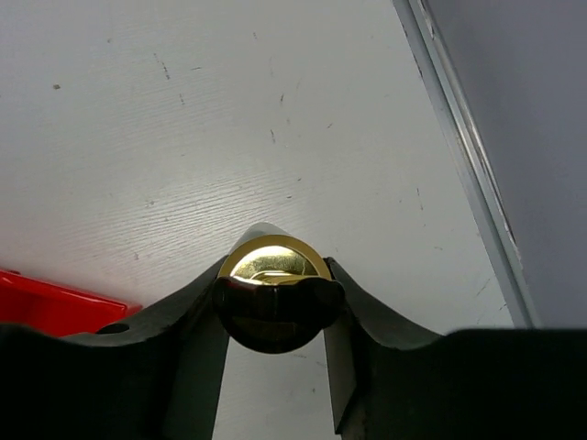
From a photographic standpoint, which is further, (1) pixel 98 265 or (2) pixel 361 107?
(2) pixel 361 107

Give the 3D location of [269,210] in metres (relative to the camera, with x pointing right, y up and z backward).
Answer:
(-0.026, 0.016, -0.377)

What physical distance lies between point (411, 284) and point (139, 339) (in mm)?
354

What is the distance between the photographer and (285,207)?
1.242ft

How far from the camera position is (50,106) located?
0.37 meters

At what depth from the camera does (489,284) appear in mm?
390

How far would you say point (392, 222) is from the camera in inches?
15.27

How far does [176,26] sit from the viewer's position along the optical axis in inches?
15.41

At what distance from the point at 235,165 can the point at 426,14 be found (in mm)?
313

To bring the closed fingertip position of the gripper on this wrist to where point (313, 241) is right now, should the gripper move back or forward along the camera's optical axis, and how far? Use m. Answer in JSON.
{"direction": "forward", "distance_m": 0.227}

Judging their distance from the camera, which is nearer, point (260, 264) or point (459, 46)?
point (260, 264)

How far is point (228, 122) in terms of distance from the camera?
15.12 inches

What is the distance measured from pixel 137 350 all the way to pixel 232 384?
331mm

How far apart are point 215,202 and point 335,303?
29.5 centimetres

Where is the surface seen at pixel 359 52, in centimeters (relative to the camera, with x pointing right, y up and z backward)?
(7.5, 19.8, -40.9)

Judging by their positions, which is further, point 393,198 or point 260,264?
point 393,198

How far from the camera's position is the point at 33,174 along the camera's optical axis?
0.36 m

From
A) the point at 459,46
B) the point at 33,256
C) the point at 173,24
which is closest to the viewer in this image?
the point at 33,256

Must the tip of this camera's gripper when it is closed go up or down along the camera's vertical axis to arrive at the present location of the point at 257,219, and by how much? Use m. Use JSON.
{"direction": "up", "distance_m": 0.023}

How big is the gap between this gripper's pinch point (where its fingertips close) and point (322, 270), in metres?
0.03

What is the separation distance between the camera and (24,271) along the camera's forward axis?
1.132ft

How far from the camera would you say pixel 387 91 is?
1.334ft

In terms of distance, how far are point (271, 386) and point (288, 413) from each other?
1.26 inches

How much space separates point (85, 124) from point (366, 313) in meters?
0.39

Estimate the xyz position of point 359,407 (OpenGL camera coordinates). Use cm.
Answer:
(1.2, -3.2, -6.2)

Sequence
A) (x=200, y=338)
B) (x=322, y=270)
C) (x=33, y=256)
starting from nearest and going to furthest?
(x=200, y=338)
(x=322, y=270)
(x=33, y=256)

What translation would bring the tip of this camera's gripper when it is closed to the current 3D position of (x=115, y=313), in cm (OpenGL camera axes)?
(-13.6, -5.3, -13.4)
